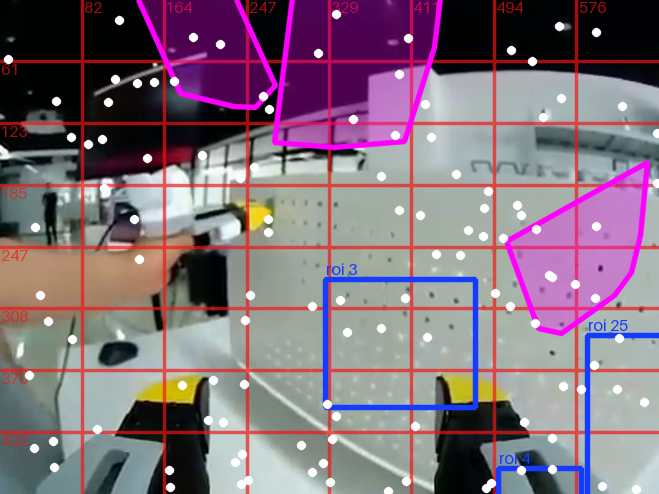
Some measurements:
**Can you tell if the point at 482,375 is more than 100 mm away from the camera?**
yes

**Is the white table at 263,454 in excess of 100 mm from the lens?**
yes

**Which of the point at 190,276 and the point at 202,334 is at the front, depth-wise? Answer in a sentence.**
Of the point at 190,276 and the point at 202,334, the one in front from the camera's view is the point at 202,334.

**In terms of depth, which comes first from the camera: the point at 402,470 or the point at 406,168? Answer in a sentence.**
For the point at 402,470 versus the point at 406,168, closer to the camera is the point at 402,470.

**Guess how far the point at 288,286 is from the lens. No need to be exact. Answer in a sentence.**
The z-distance from the camera to the point at 288,286 is 404 mm.

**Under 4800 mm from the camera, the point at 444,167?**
yes

